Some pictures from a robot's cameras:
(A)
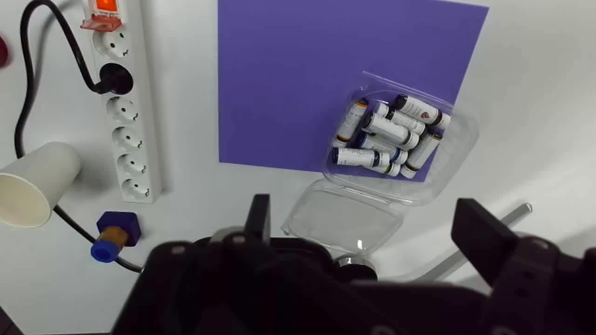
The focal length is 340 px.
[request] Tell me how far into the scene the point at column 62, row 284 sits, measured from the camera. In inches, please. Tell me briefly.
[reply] Approximately 26.7 inches.
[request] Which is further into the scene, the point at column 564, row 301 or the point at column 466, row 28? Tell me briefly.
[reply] Probably the point at column 466, row 28.
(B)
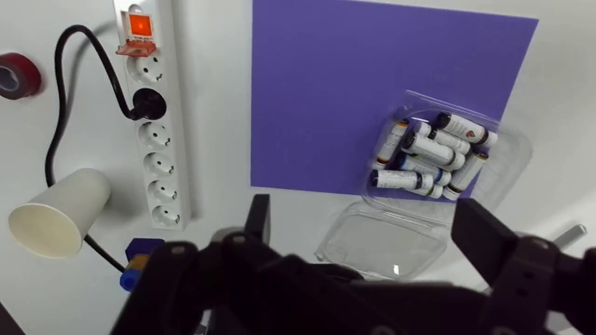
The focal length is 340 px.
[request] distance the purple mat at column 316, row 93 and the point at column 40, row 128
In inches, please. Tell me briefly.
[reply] Somewhere around 14.9 inches.
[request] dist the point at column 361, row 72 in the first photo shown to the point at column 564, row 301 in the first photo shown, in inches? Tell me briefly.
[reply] 15.1 inches
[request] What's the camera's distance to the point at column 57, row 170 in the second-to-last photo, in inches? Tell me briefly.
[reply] 18.4 inches or so.
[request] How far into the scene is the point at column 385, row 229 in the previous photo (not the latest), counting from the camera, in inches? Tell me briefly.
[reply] Estimated at 23.9 inches.
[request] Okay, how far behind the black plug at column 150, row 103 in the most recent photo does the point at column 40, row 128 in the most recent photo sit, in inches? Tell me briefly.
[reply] That's about 2.6 inches.
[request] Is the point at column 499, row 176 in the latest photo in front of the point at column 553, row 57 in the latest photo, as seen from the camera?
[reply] No.
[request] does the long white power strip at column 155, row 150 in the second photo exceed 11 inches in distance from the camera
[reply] Yes.
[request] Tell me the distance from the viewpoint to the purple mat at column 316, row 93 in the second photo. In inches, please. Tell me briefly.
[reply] I'd estimate 17.3 inches.
